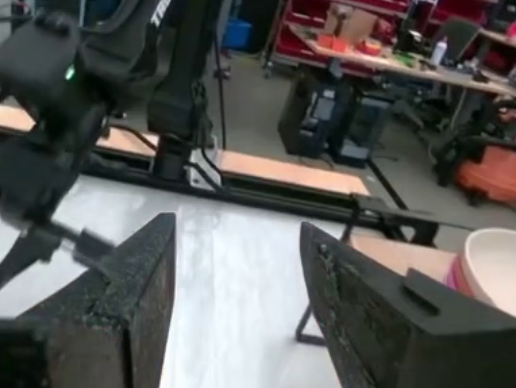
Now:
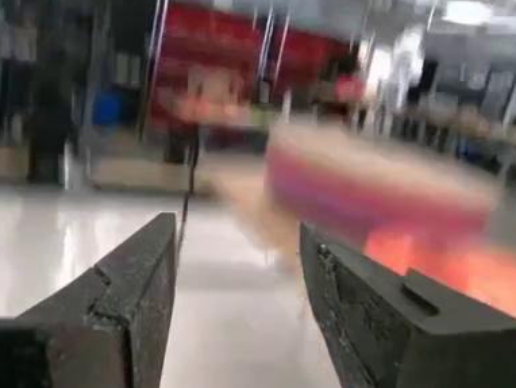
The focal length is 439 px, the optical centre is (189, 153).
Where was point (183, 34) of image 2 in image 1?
out of view
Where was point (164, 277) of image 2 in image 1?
on the gripper
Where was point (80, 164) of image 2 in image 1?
[207, 147]
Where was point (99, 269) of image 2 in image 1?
on the gripper
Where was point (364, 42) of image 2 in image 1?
out of view
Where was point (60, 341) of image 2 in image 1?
on the gripper
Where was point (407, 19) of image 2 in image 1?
out of view
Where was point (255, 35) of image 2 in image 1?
out of view
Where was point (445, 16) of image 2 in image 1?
out of view
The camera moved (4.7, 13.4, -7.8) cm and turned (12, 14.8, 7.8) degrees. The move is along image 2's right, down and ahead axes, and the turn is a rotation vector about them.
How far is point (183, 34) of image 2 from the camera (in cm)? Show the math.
Match in image 1: out of view, so can't triangulate
Depth by eye ≈ 384.7 cm
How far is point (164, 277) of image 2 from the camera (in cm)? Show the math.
Match in image 1: it moves with the camera, so can't triangulate
Depth by eye ≈ 8.5 cm
